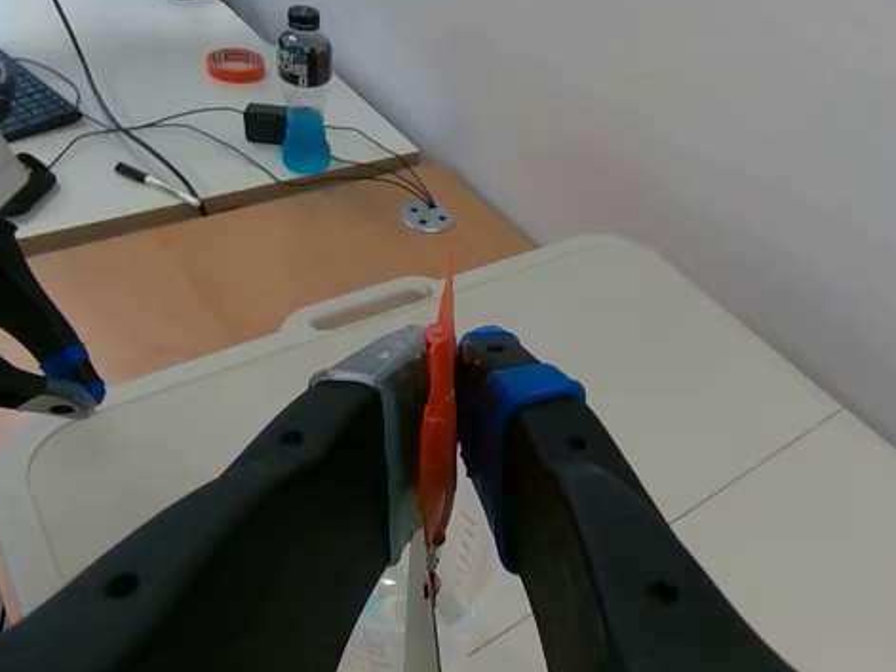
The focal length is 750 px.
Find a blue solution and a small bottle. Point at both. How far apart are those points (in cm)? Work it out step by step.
Blue solution: at (303, 151), depth ~ 106.6 cm
Small bottle: at (303, 48), depth ~ 95.0 cm
Offset across the image ~ 10.9 cm
Depth offset = 106.6 - 95.0 = 11.6 cm
Distance = sqrt(offset across the image**2 + depth offset**2) = sqrt(10.9**2 + 11.6**2) = 15.9 cm
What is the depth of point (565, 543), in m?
0.078
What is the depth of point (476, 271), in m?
0.639
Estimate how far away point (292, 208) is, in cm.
102.0
